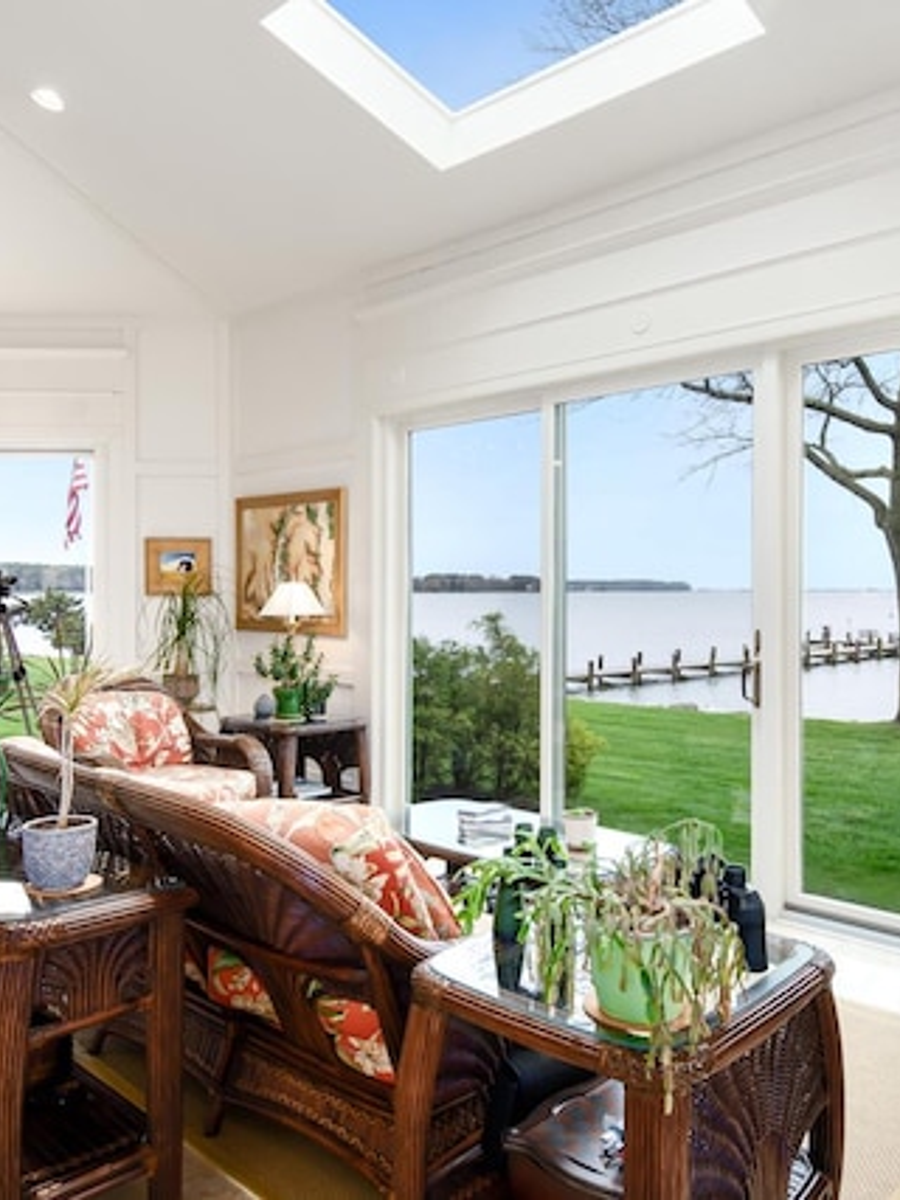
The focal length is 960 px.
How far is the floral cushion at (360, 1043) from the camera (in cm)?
182.1
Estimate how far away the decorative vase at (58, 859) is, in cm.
181.9
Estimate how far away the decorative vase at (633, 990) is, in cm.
139.9
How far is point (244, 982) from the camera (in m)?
2.107
